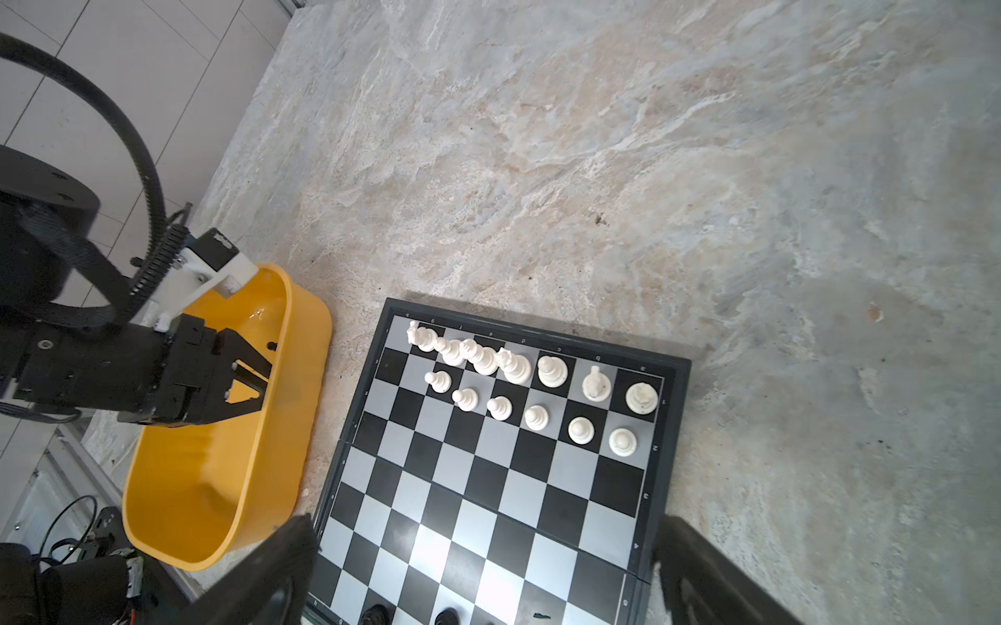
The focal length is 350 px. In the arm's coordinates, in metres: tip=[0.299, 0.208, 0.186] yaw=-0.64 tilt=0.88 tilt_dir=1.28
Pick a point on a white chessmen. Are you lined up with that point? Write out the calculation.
White chessmen: at (596, 385)
Where the gripper would land, going straight down: (568, 497)
Gap right in the image ≈ 0.026 m
Gap up in the image ≈ 0.063 m
Image right, in the arm's axes = (cos(yaw), sin(yaw)) = (cos(-0.64), sin(-0.64)) = (0.802, -0.597)
Image up, in the arm's axes = (-sin(yaw), cos(yaw)) = (0.597, 0.802)
Move = gap right · image right + gap up · image up = 0.026 · (0.802, -0.597) + 0.063 · (0.597, 0.802) = (0.058, 0.035) m
Target = tip + move = (0.299, 0.208) + (0.058, 0.035) = (0.357, 0.243) m
Length of the move = √(0.058² + 0.035²) = 0.068 m
Lined up (within 0.02 m)? 0.068 ≥ 0.02, so no
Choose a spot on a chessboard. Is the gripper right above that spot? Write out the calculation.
Chessboard: at (491, 519)
Where the gripper would land, going straight down: (568, 497)
Gap right in the image ≈ -0.053 m
Gap up in the image ≈ -0.014 m
Image right, in the arm's axes = (cos(yaw), sin(yaw)) = (cos(-0.64), sin(-0.64)) = (0.802, -0.597)
Image up, in the arm's axes = (-sin(yaw), cos(yaw)) = (0.597, 0.802)
Move = gap right · image right + gap up · image up = -0.053 · (0.802, -0.597) + (-0.014) · (0.597, 0.802) = (-0.051, 0.020) m
Target = tip + move = (0.299, 0.208) + (-0.051, 0.020) = (0.248, 0.228) m
Length of the move = √((-0.051)² + 0.020²) = 0.055 m
Lined up (within 0.02 m)? 0.055 ≥ 0.02, so no
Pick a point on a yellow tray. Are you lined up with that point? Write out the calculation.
Yellow tray: at (214, 478)
Where the gripper would land, going straight down: (568, 497)
Gap right in the image ≈ -0.370 m
Gap up in the image ≈ 0.009 m
Image right, in the arm's axes = (cos(yaw), sin(yaw)) = (cos(-0.64), sin(-0.64)) = (0.802, -0.597)
Image up, in the arm's axes = (-sin(yaw), cos(yaw)) = (0.597, 0.802)
Move = gap right · image right + gap up · image up = -0.370 · (0.802, -0.597) + 0.009 · (0.597, 0.802) = (-0.291, 0.228) m
Target = tip + move = (0.299, 0.208) + (-0.291, 0.228) = (0.008, 0.436) m
Length of the move = √((-0.291)² + 0.228²) = 0.370 m
Lined up (within 0.02 m)? 0.370 ≥ 0.02, so no
